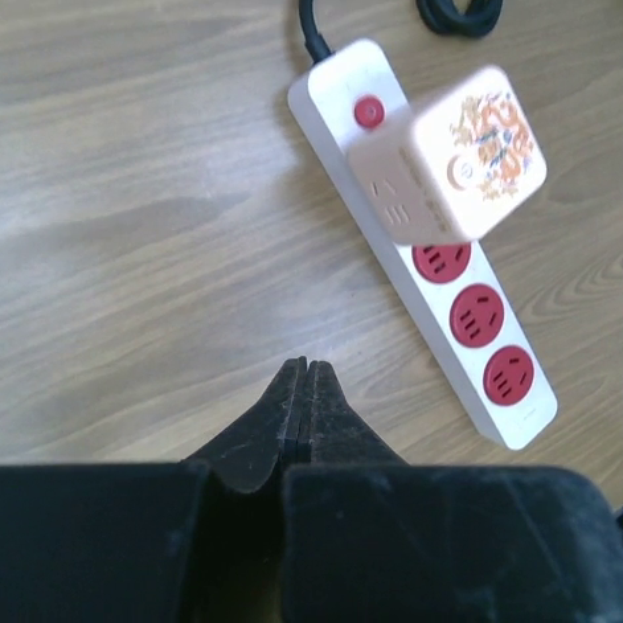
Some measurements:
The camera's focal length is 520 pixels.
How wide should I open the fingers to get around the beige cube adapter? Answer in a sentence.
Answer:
For the beige cube adapter, the width is 75 mm.
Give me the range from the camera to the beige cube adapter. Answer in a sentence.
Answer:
The z-distance from the camera to the beige cube adapter is 200 mm.
